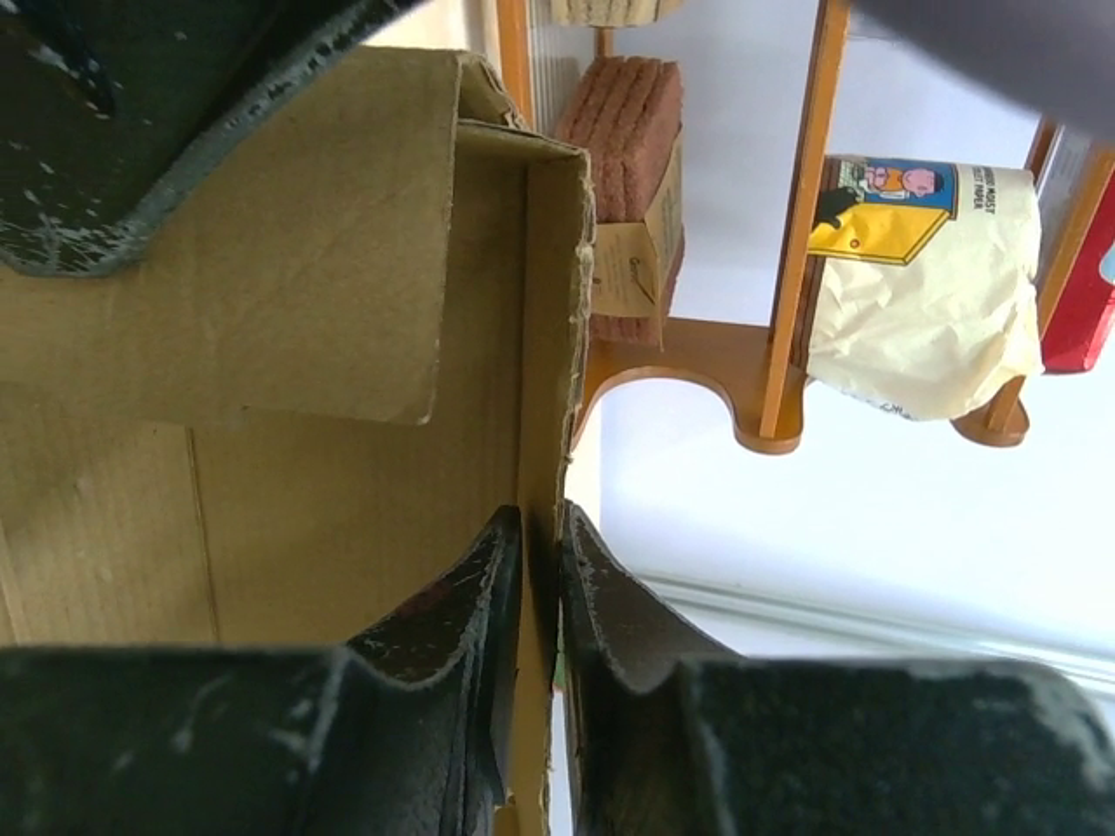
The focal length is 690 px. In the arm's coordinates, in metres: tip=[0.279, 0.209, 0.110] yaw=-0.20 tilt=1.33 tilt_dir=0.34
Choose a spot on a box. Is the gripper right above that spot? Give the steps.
Box: at (161, 443)
Spot straight below the gripper: (296, 482)
Offset right in the picture ≈ -0.008 m
Offset up in the picture ≈ 0.010 m
Picture right, in the arm's axes = (cos(yaw), sin(yaw)) = (cos(-0.20), sin(-0.20)) = (0.980, -0.199)
Picture up, in the arm's axes = (-sin(yaw), cos(yaw)) = (0.199, 0.980)
Move = offset right · picture right + offset up · picture up = -0.008 · (0.980, -0.199) + 0.010 · (0.199, 0.980) = (-0.006, 0.011) m
Goal = tip + move = (0.279, 0.209) + (-0.006, 0.011) = (0.273, 0.220) m
Distance to move = √((-0.006)² + 0.011²) = 0.013 m
Lined up (within 0.02 m)? 0.013 < 0.02, so yes
